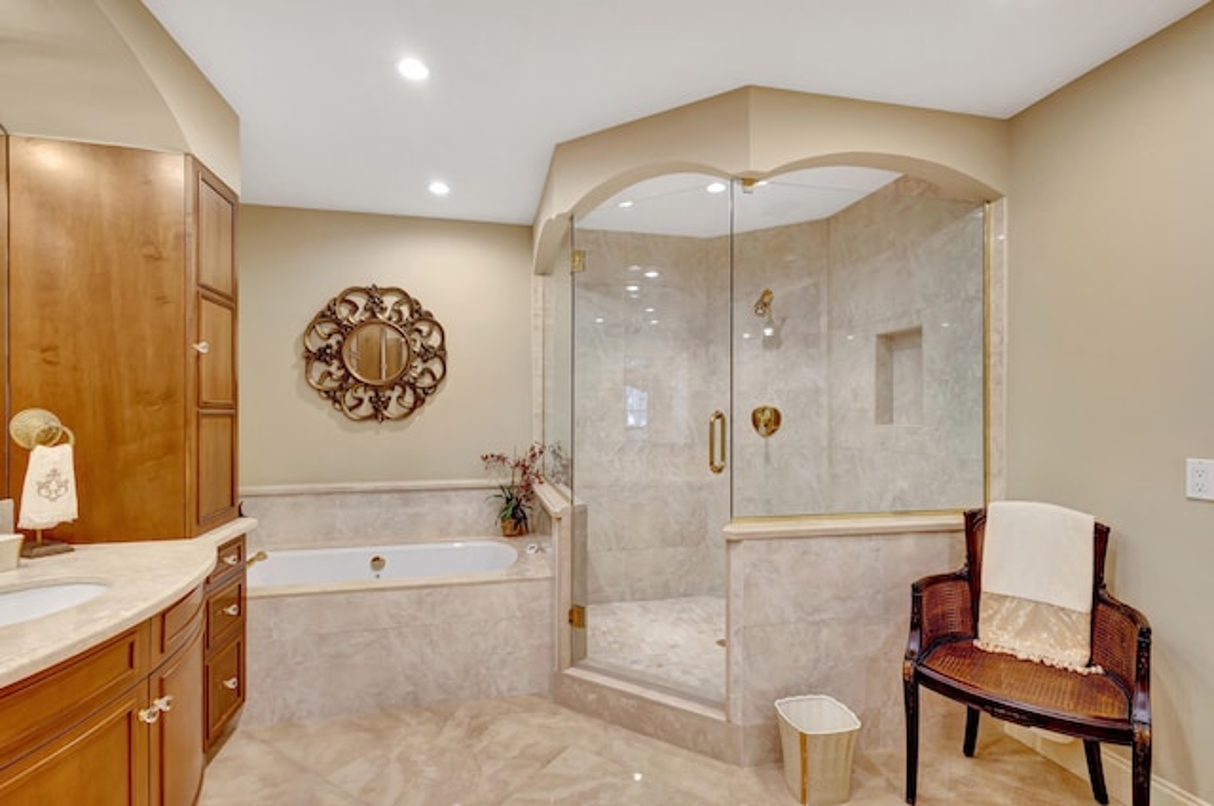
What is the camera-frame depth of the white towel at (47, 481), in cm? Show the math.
Edges: (47, 445), (47, 529)
Physical size across the view ≈ 24.9 cm
Apparent size = 529 - 445 = 84 px
Focal length ≈ 570 px
Depth = focal length * physical size / apparent size = 570 * 24.9 / 84 = 169.0 cm
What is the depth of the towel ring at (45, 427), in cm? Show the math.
Edges: (9, 433), (73, 433)
Physical size across the view ≈ 20.0 cm
Apparent size = 73 - 9 = 64 px
Depth = focal length * physical size / apparent size = 570 * 20.0 / 64 = 178.1 cm
